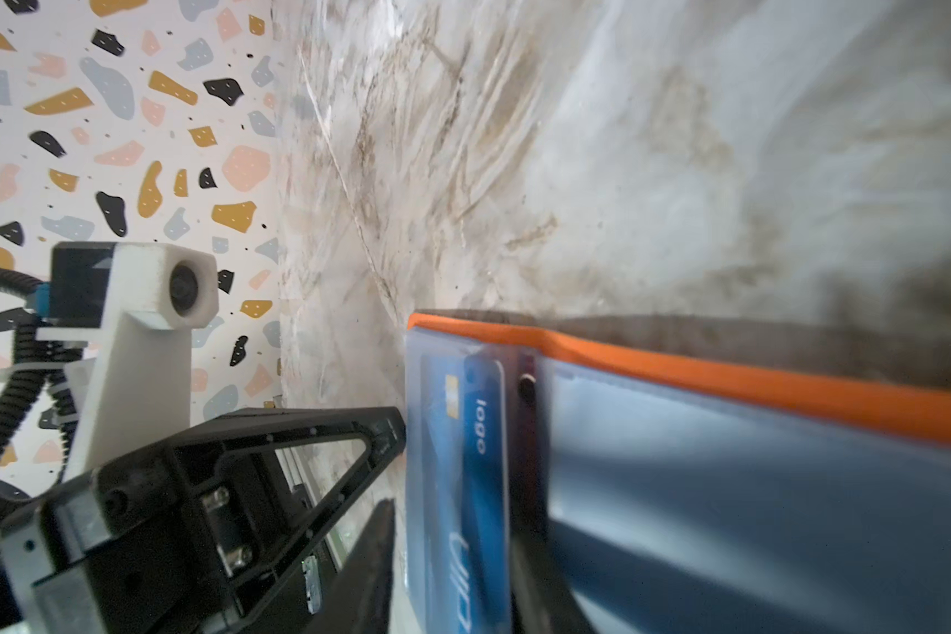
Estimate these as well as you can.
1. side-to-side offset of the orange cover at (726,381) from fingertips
Approximately 4.4 cm right.
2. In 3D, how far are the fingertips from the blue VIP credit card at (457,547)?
Around 1.3 cm to the blue VIP credit card at (457,547).
